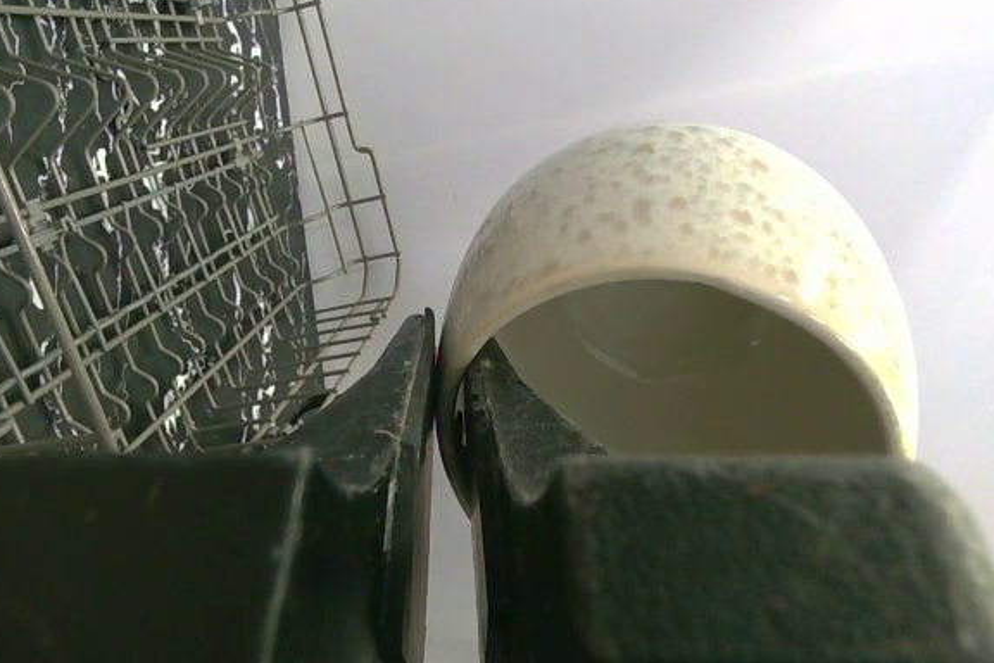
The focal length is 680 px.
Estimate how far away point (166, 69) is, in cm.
48.6
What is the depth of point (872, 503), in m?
0.033
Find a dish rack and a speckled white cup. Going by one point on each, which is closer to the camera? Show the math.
Dish rack: at (157, 251), depth ≈ 44.2 cm
Speckled white cup: at (675, 315), depth ≈ 16.9 cm
Comparison: 16.9 < 44.2
Answer: speckled white cup
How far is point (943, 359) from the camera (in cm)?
58.6
